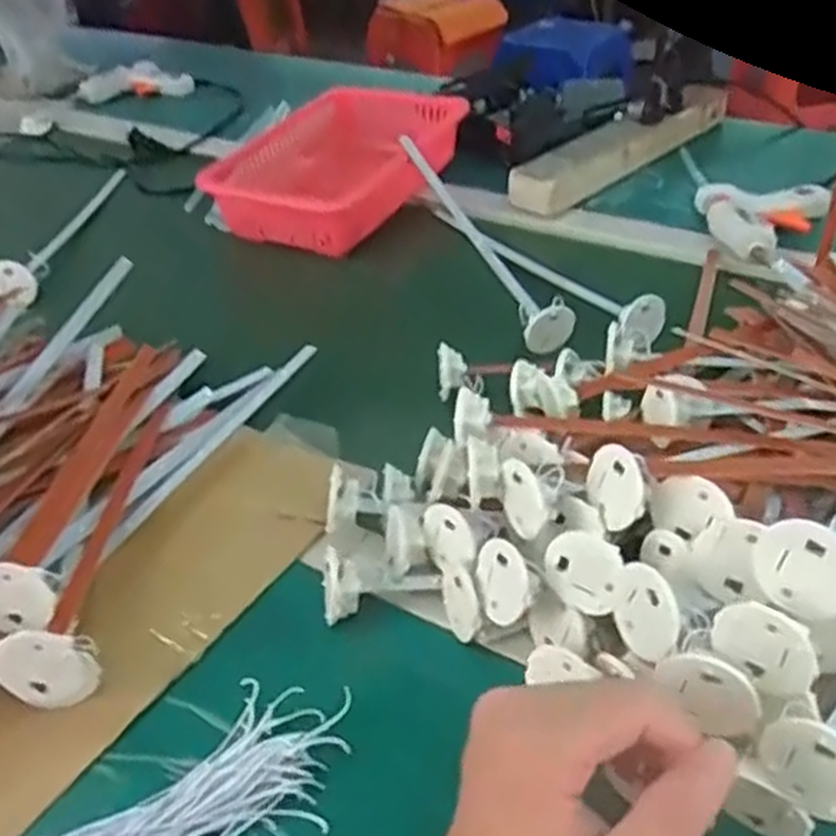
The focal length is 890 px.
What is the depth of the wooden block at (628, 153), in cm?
91.2
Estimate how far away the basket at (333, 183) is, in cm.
87.1
